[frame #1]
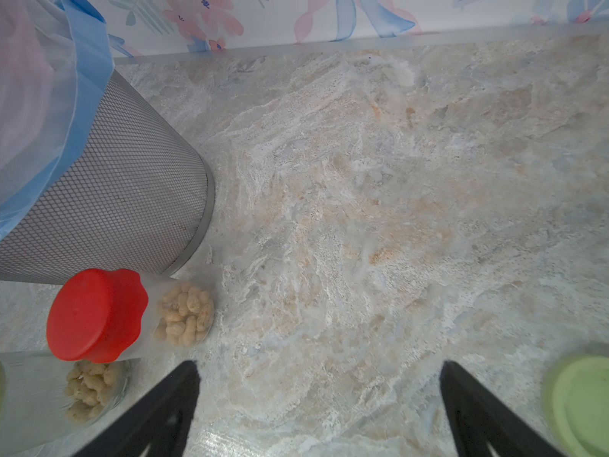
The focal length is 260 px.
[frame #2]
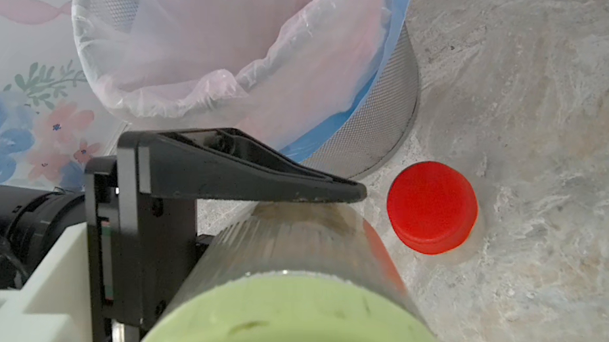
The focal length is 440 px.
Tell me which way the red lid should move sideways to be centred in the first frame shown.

right

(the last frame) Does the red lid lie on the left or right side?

right

